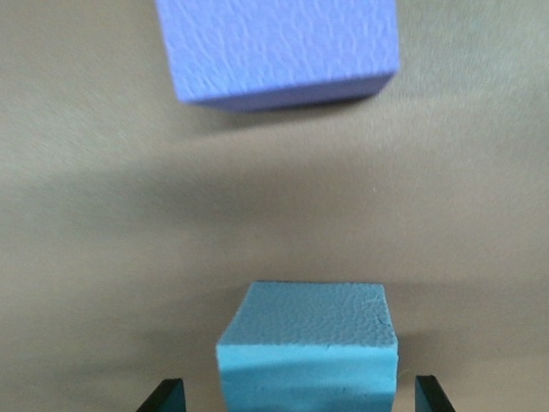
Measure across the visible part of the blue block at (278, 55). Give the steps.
Physical size: about 5.9 cm
Opposite edges: (168, 55), (398, 55)
Size in pixels = 398 - 168 = 230 px
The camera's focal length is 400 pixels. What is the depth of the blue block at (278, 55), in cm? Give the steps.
Depth = focal length * physical size / size in pixels = 400 * 5.9 / 230 = 10.3 cm
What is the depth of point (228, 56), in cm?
10.1
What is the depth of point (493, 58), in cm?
15.3
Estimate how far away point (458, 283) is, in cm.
17.9
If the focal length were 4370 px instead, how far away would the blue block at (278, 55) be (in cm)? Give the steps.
Depth = focal length * physical size / size in pixels = 4370 * 5.9 / 230 = 112.1 cm
